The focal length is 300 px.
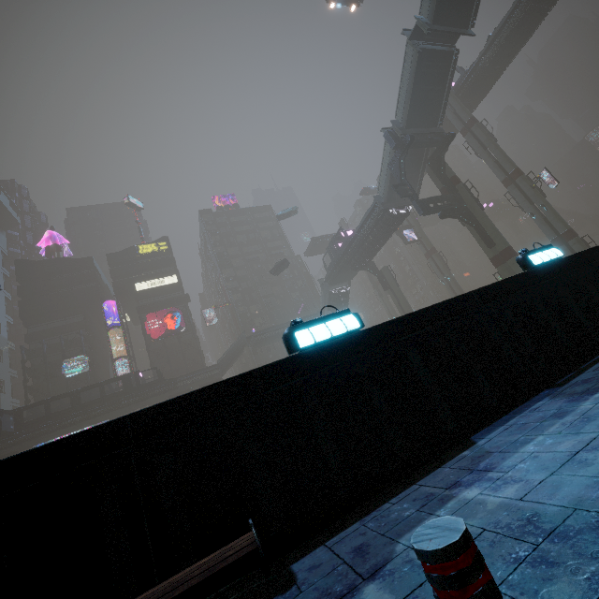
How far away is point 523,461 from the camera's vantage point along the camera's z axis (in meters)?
2.89

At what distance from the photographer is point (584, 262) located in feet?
23.5

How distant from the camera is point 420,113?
91.2 ft

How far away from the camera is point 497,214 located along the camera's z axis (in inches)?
3073

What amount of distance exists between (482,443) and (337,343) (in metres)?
2.25

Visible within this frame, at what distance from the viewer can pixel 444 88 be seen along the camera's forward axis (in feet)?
90.6

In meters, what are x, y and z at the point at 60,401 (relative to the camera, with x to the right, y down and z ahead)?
(-33.11, 14.06, 41.47)

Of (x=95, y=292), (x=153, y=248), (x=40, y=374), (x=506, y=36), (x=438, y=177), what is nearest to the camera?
(x=438, y=177)

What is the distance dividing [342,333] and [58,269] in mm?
68104

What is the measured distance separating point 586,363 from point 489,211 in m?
85.8

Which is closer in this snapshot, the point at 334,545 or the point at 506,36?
the point at 334,545

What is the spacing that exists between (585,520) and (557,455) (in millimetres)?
1096

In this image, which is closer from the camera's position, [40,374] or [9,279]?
[40,374]

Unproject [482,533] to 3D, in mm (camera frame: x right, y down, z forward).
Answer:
(1301, 1660, 2129)

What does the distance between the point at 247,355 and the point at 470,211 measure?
1753 inches

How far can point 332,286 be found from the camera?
164ft

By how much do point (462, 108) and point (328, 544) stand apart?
161 ft

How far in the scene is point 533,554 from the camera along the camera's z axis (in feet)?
5.73

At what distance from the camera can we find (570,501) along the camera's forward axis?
80.7 inches

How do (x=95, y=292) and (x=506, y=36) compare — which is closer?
(x=506, y=36)

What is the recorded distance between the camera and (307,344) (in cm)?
439

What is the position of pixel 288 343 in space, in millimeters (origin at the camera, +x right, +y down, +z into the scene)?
(-158, 637, 4387)

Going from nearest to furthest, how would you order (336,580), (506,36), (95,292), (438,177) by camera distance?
1. (336,580)
2. (438,177)
3. (506,36)
4. (95,292)
